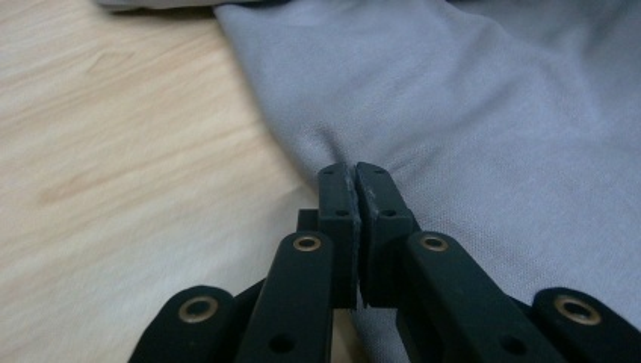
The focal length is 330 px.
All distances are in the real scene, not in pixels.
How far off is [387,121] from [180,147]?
0.082 m

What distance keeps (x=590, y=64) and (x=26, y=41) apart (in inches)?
10.78

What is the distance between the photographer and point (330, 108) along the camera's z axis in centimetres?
12.8

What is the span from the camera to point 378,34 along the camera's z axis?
16.4cm

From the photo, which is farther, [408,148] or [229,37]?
[229,37]

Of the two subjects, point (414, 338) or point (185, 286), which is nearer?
point (414, 338)

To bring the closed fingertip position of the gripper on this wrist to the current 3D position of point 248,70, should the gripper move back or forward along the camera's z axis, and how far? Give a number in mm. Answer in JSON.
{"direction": "forward", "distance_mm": 23}

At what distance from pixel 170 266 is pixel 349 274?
2.43 inches

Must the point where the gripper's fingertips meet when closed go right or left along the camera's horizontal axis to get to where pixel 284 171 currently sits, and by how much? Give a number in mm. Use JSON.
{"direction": "left", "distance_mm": 23}

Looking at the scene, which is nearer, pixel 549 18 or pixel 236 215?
pixel 236 215

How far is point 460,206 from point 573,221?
3.7cm

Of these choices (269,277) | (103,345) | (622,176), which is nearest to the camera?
(269,277)

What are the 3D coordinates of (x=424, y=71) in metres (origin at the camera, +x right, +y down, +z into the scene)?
(0.048, -0.051, 0.152)

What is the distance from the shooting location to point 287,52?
146 mm

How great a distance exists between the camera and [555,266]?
0.315 ft

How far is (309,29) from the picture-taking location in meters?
0.158

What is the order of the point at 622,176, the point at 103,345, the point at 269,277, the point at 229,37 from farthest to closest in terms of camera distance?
1. the point at 229,37
2. the point at 622,176
3. the point at 103,345
4. the point at 269,277

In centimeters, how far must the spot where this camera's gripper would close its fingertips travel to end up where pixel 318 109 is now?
3.9

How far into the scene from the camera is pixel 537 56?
16.2cm

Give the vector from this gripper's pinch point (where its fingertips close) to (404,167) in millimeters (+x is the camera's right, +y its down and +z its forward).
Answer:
(20, -13, 2)

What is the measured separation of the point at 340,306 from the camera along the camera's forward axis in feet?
0.269

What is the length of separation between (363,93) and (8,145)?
14.3 cm

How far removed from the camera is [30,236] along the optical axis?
11.1 cm

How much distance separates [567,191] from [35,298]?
178mm

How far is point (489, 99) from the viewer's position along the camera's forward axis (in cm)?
14.1

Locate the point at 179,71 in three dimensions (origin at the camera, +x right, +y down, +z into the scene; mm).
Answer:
(-64, -50, 147)

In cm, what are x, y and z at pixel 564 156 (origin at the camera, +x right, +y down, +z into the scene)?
(9.3, -1.0, 12.4)
